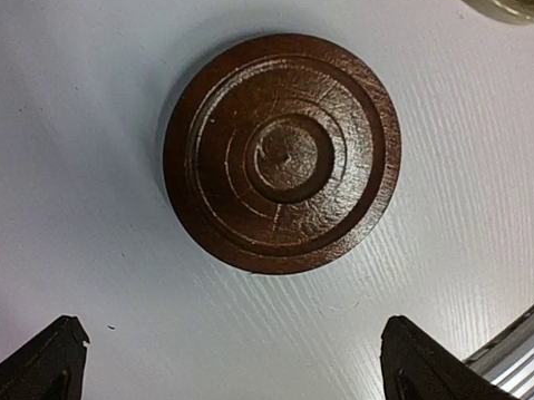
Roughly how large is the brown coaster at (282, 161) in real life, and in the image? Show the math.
Real span: about 10.8 cm
Edge pixels: (282, 35), (282, 273)
Span in the image = 273 - 35 = 238 px
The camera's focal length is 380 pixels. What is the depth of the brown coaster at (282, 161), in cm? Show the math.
Depth = focal length * real span / span in the image = 380 * 10.8 / 238 = 17.2 cm
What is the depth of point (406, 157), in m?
0.179
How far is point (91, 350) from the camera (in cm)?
17.8
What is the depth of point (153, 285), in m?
0.175
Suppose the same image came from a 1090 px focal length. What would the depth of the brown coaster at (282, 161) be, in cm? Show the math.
Depth = focal length * real span / span in the image = 1090 * 10.8 / 238 = 49.5 cm
